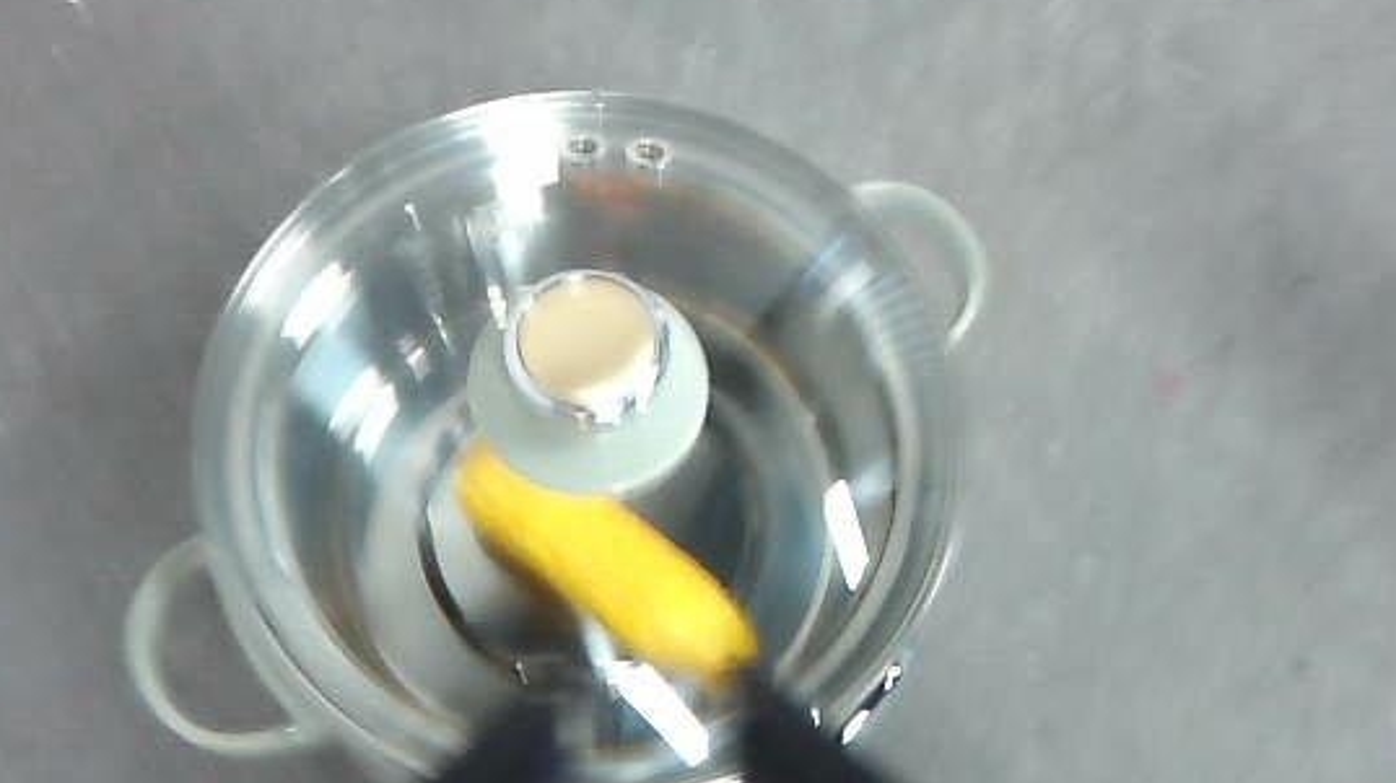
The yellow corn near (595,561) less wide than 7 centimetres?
Yes.
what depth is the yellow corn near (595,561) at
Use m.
Maybe 0.412 metres.
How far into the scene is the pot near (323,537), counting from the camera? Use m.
Somewhere near 0.394 metres.
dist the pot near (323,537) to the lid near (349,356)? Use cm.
approx 6.3 centimetres
